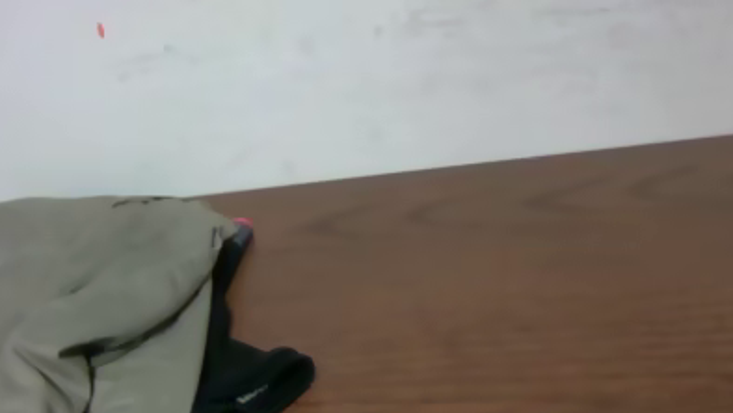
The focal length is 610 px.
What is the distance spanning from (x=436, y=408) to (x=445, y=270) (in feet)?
0.47

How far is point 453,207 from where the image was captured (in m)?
0.54

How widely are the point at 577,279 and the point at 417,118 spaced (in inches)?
9.89

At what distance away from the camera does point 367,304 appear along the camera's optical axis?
1.382 feet

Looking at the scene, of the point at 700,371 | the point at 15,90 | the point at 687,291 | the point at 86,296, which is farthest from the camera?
the point at 15,90

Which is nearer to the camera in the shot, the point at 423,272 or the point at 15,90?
the point at 423,272

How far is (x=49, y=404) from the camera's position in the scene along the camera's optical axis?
287 mm

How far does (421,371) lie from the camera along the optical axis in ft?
1.16

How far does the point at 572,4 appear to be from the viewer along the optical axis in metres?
0.56

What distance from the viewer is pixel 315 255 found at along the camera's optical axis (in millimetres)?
489

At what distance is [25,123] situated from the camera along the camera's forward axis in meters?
0.59

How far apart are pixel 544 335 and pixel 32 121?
50.0 cm

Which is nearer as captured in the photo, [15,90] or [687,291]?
[687,291]

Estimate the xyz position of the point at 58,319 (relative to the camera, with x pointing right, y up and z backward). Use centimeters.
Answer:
(-16.7, -6.2, -33.5)

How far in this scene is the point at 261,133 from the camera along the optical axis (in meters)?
0.60

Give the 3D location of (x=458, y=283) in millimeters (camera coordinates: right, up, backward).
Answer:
(67, -56, -432)

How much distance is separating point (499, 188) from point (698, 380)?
0.908ft

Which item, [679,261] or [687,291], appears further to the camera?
[679,261]

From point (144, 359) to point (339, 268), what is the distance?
0.17 m

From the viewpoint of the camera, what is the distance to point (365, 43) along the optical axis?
22.48 inches

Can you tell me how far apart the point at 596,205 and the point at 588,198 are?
0.01 m

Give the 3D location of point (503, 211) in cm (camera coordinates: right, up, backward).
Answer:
(12.0, -0.5, -52.4)

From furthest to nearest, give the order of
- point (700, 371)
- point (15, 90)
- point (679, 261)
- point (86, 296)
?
point (15, 90)
point (679, 261)
point (86, 296)
point (700, 371)
